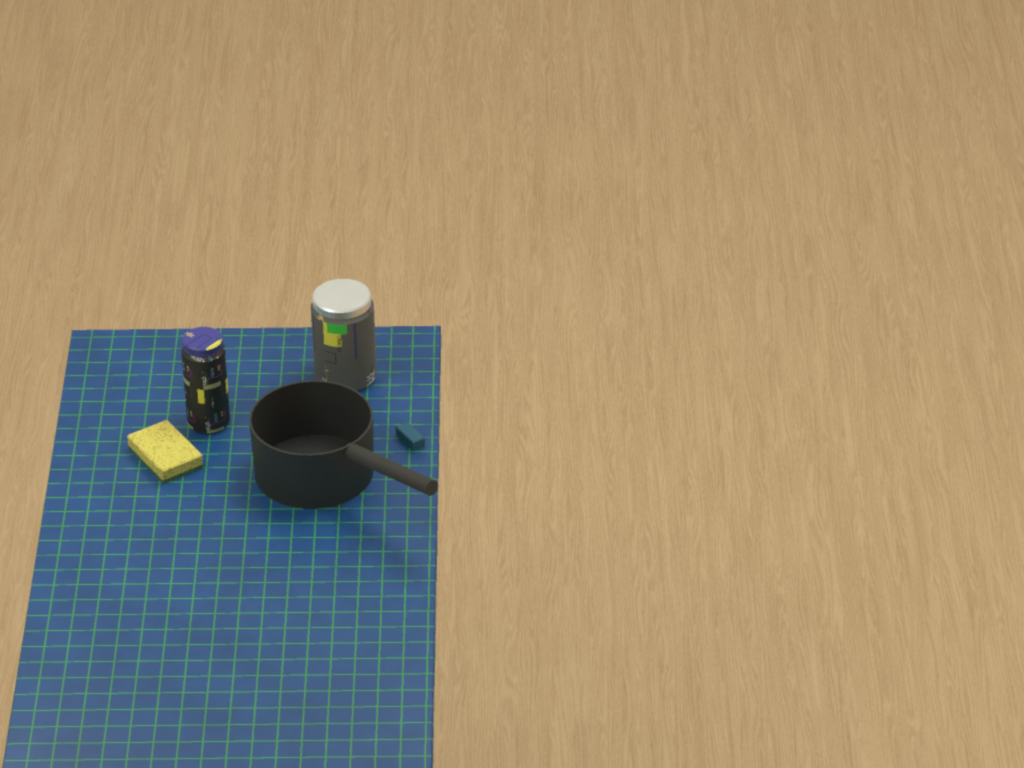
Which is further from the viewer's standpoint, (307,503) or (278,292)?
(278,292)

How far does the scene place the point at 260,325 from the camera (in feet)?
21.965

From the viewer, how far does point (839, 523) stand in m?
6.210

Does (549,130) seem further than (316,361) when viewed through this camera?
Yes

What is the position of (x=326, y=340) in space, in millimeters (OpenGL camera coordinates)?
(-261, 61, -5112)

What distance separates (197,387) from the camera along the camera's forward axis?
504.0cm

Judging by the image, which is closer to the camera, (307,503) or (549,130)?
(307,503)

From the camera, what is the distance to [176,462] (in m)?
5.002

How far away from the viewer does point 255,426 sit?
499.7 cm

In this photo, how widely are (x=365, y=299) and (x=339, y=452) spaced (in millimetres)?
289

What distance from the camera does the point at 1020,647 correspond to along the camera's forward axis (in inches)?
234.06

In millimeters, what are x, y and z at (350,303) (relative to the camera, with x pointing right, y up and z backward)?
(-227, 113, -5095)

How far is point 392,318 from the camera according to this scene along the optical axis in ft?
22.008

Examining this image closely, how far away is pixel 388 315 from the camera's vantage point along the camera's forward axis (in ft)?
22.033

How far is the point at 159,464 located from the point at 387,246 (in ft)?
6.399

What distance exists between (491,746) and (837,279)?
4.710ft

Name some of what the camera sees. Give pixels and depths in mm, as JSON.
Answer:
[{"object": "pot", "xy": [319, 446], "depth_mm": 5061}, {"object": "jar", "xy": [344, 333], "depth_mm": 5098}]

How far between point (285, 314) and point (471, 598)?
894mm
